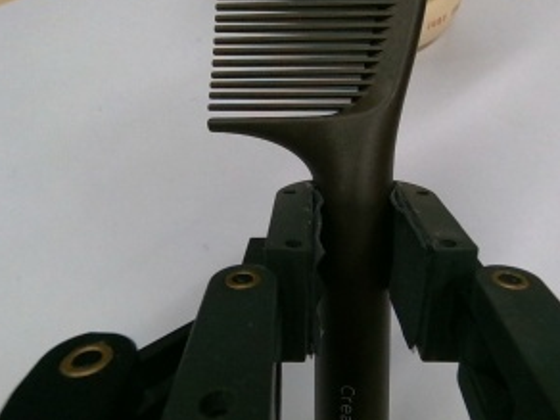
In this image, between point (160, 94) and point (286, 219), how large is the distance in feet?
0.563

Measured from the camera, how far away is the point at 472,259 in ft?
0.241

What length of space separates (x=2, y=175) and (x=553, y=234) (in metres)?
0.256

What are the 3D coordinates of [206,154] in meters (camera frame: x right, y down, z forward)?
(-0.035, -0.027, 0.209)

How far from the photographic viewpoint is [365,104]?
0.299 ft

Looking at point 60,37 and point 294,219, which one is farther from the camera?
point 60,37

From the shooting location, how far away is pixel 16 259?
0.187 m

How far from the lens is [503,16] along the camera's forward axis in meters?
0.250

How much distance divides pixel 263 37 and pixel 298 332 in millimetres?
64

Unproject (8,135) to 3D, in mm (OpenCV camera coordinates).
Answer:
(-135, -37, 224)

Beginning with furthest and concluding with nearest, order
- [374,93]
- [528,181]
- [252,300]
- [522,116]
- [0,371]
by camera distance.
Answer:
[522,116] → [528,181] → [0,371] → [374,93] → [252,300]

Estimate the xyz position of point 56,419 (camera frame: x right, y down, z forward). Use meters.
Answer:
(-0.027, 0.025, 0.053)

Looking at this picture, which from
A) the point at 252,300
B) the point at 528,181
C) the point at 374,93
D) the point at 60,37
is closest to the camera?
the point at 252,300

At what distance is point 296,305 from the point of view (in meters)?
0.078

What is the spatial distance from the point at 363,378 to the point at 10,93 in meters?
0.242

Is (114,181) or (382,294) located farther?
(114,181)

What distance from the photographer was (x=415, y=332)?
8.0cm

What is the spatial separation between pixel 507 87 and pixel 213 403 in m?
0.234

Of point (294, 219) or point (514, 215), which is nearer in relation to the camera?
point (294, 219)

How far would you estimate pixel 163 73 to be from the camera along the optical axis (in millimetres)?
241

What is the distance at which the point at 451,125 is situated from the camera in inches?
8.18

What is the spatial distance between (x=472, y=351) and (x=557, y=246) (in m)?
0.132

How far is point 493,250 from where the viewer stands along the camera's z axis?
0.171 meters
